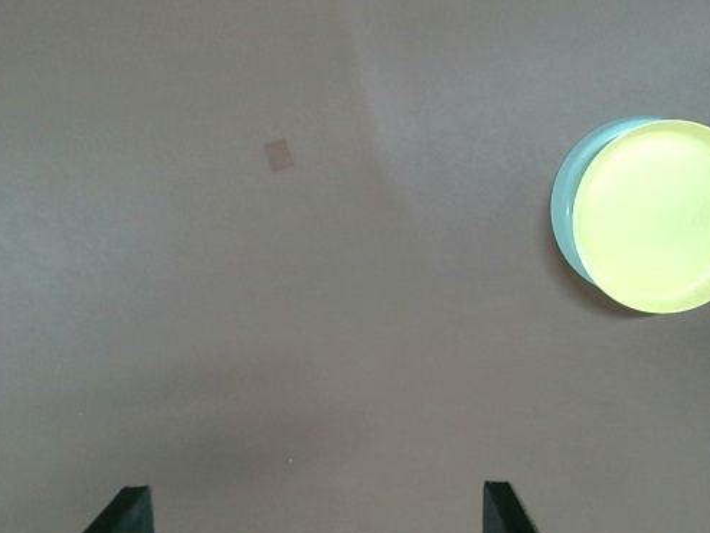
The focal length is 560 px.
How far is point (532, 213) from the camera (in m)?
0.568
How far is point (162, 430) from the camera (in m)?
0.588
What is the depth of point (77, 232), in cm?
57.1
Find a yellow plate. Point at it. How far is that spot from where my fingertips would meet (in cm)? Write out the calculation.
Where the fingertips would meet: pixel (320, 493), depth ~ 16.4 cm
Yellow plate: pixel (666, 215), depth ~ 54.4 cm
Forward = object depth - fingertip depth = 54.4 - 16.4 = 38.0 cm
Right of the fingertips ~ 31.5 cm
Down from the fingertips ~ -12.8 cm
Straight-line distance = sqrt(forward**2 + right**2 + down**2) = sqrt(38.0**2 + 31.5**2 + (-12.8)**2) = 51.0 cm
